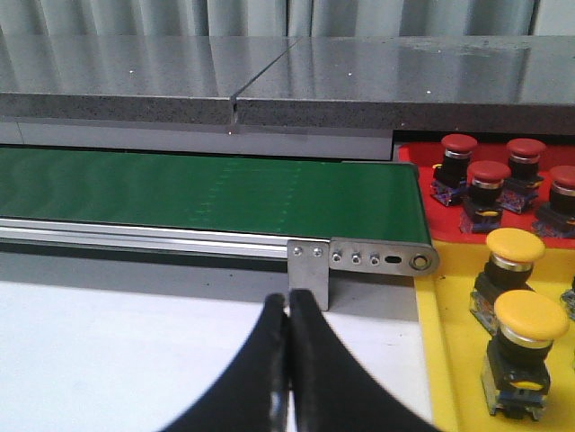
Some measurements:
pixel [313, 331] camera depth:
9 centimeters
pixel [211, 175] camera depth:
45 centimeters
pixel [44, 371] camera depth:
33 centimeters
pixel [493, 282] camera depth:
33 centimeters
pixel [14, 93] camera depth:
67 centimeters
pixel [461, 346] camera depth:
33 centimeters
